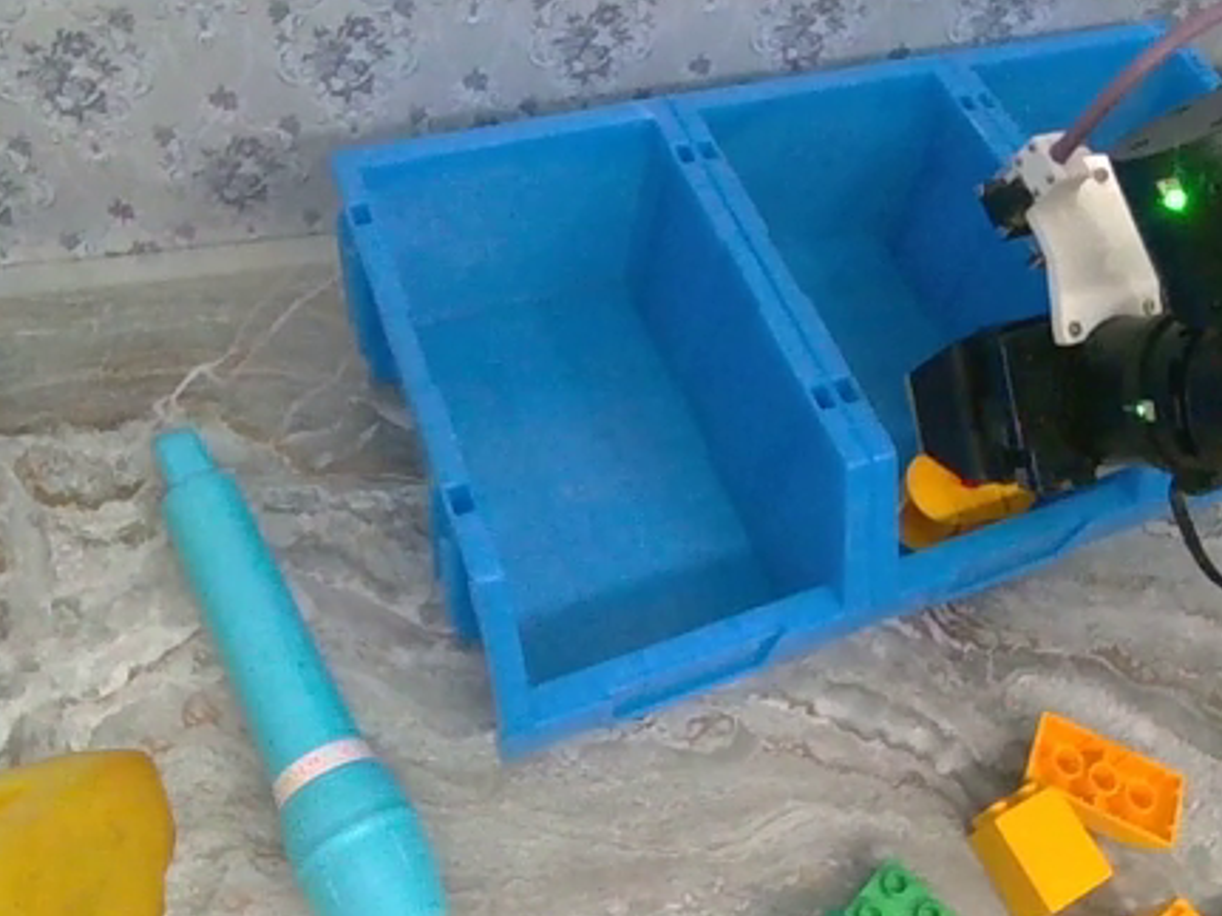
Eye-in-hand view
**hey, quick one: if someone slid the teal tube over to the blue tray at (653, 316), would it be getting closer to the camera or farther from it?**
Farther

**I need the blue tray at (653, 316) at the orange lego at (1127, 798). Do I move it left or right in the picture?**
Right

**Compared to the teal tube, is the blue tray at (653, 316) more to the left or to the right in this photo?**
Right

**Which way, up or down in the image, would the blue tray at (653, 316) have to slide to end up at the teal tube?**
Down

**Determine whether the blue tray at (653, 316) is down or up from the orange lego at (1127, 798) in the image.**
Up

